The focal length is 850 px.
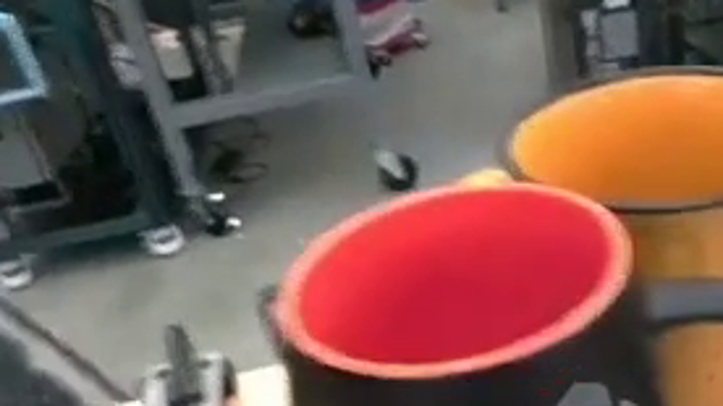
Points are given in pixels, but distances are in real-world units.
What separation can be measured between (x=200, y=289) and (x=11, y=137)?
71.4 centimetres

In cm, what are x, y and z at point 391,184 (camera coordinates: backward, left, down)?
(-268.8, -10.4, -5.5)

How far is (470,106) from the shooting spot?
314.0 centimetres

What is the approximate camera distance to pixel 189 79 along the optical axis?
277.0 centimetres

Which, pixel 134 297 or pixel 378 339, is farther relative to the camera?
pixel 134 297

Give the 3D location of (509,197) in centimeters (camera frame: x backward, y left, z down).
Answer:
(-23.4, -4.1, -0.2)

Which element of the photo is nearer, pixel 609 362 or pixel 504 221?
pixel 609 362

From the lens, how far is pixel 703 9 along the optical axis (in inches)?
99.96

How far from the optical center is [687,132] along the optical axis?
12.25 inches

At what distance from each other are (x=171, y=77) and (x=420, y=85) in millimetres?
1069

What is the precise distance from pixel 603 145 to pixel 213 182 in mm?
2682

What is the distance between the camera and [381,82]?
140.29 inches

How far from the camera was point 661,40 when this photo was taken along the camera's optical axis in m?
2.527

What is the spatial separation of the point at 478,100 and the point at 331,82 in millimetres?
709

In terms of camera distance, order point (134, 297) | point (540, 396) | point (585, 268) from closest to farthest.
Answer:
point (540, 396) → point (585, 268) → point (134, 297)

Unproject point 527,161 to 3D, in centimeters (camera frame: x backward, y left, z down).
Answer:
(-29.7, -5.9, -1.5)

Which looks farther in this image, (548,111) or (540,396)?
(548,111)

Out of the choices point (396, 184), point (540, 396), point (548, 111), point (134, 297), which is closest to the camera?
point (540, 396)

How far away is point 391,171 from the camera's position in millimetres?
2677

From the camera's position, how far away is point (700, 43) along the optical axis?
8.492ft

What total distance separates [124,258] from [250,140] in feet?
2.619

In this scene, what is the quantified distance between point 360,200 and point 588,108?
2346mm

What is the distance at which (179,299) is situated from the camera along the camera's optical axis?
238.2cm
